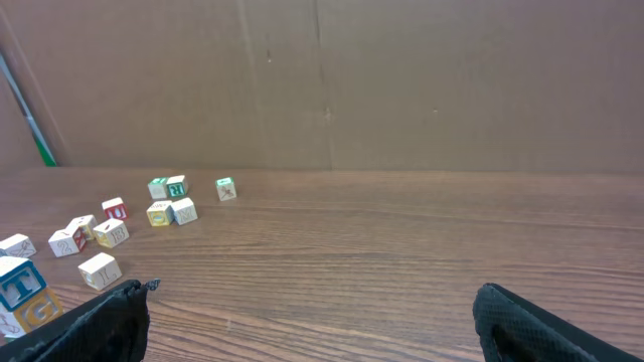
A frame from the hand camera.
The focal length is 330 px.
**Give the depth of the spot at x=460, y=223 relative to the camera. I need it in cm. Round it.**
Somewhere near 44 cm.

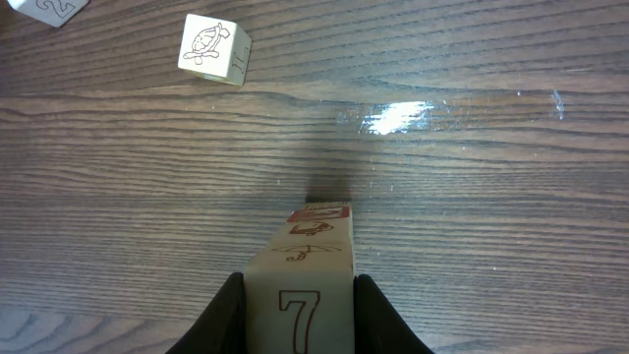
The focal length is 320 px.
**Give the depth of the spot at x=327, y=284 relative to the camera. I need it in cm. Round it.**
Somewhere near 8 cm.

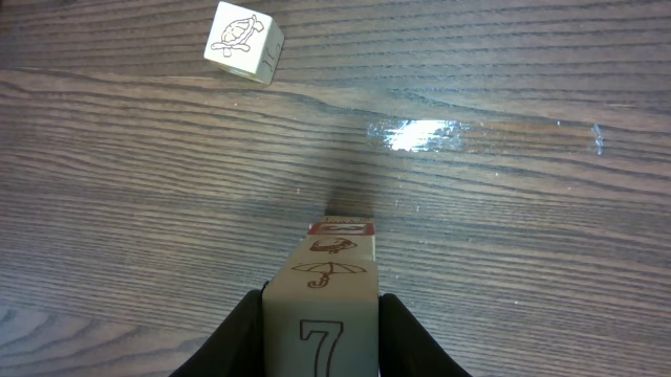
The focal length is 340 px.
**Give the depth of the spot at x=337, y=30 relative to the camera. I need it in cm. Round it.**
Somewhere near 20 cm.

